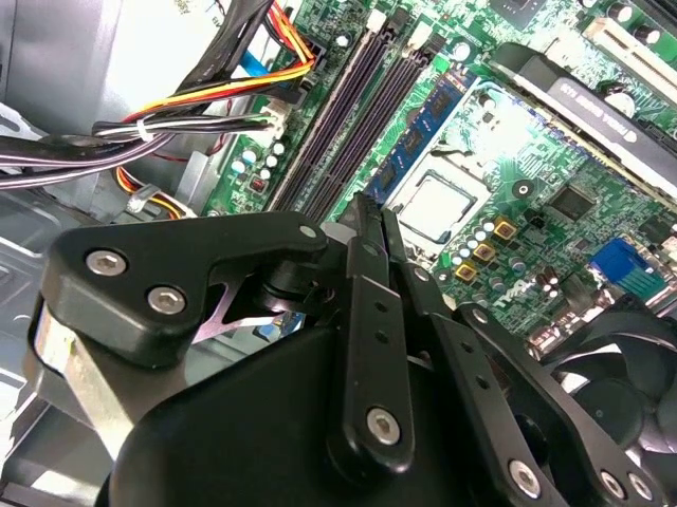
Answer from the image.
Question: Tell me how far into the scene the spot at pixel [259, 100] sits, measured from the camera. Reply in plain English.
Answer: Close to 231mm.

Question: Does the spot at pixel [634, 219] appear deeper in the image than the spot at pixel [292, 455]? Reply YES or NO.
Answer: YES.

Question: From the camera, how far is the spot at pixel [361, 444]? Reply in plain English.
Answer: I'd estimate 60mm.

Question: Camera distance of the spot at pixel [71, 244]? Reply in plain English.
Answer: Its depth is about 74mm.

Question: I want to know how far the spot at pixel [501, 290] is from the camera. Reply in plain English.
Answer: Estimated at 278mm.

Question: The spot at pixel [295, 186]: more than 140mm from the lens or not? Reply YES or NO.
Answer: YES.

